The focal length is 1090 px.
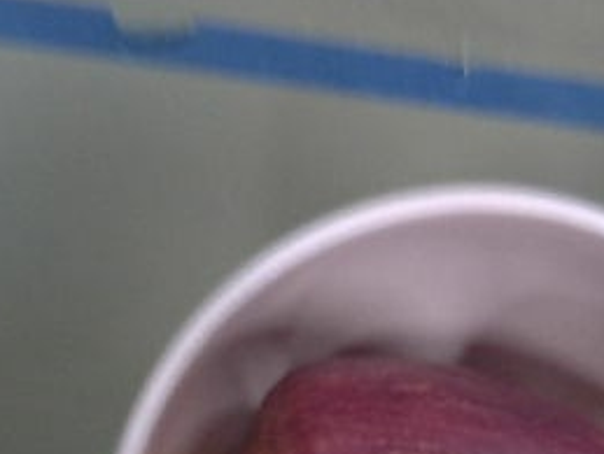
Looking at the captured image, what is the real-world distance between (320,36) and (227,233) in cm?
4.4

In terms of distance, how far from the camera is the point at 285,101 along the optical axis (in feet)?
0.733

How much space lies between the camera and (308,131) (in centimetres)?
22.4

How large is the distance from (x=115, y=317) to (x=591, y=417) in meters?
0.098

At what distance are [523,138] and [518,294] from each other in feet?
0.113

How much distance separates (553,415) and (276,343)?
0.174 feet

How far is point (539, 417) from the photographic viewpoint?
0.181m

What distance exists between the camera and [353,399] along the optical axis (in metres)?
0.176

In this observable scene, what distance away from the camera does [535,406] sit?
0.607ft

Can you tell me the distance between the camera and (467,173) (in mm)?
226

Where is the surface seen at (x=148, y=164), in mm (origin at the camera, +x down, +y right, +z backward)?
(-12, -31, -221)

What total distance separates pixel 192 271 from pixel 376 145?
0.045 metres

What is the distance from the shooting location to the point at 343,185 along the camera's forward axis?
0.224 m

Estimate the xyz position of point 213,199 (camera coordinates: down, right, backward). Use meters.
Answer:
(-0.005, -0.018, -0.222)

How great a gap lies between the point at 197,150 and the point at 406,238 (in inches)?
1.82

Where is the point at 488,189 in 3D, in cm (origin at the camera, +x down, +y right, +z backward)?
(-0.8, 3.9, -22.7)

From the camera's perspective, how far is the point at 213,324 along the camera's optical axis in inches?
7.57

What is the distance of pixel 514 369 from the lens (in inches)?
8.53
